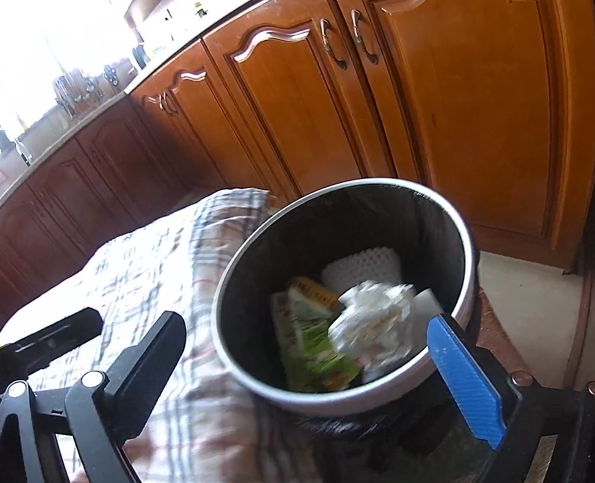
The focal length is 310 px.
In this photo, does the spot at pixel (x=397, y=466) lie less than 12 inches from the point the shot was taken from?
yep
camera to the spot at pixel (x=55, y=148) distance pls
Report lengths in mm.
I'd say 1152 millimeters.
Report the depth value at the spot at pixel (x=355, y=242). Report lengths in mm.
Its depth is about 311 millimeters.
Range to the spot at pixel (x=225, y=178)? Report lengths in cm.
Estimated at 129 centimeters.
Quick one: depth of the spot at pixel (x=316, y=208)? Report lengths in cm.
About 30 centimeters from the camera.
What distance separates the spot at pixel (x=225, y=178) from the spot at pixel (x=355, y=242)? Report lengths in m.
Straight line: 1.08 meters.
